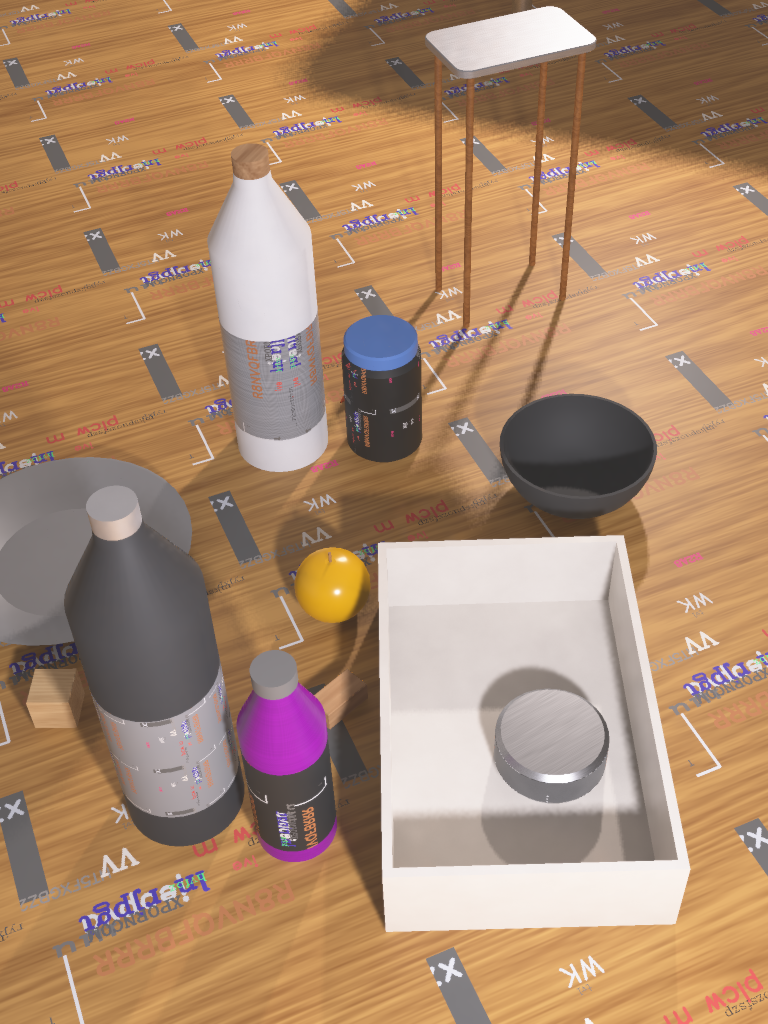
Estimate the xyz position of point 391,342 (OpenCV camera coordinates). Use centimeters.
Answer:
(0.7, -15.2, 114.7)

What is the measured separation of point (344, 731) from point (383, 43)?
119.3 cm

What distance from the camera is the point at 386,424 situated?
1181 millimetres

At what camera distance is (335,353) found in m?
1.344

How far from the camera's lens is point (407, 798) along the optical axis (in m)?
0.959

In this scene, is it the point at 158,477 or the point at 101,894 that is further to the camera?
the point at 158,477

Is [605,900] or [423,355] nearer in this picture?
[605,900]

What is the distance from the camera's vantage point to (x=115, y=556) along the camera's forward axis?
75.8cm

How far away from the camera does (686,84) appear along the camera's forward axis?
1731 mm

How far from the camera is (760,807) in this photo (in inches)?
37.30

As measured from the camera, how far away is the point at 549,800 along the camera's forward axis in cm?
94.5

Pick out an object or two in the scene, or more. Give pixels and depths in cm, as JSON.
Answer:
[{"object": "cube", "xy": [55, 698], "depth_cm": 99.6}, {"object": "bottle", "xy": [286, 761], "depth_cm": 83.7}]

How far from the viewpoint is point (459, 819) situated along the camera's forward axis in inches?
37.20

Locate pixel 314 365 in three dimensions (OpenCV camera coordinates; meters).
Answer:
(-0.063, -0.132, 1.157)

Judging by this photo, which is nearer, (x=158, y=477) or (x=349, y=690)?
(x=349, y=690)

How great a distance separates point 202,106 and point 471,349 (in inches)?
25.12

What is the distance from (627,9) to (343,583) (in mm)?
1236

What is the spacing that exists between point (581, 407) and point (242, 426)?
0.318m
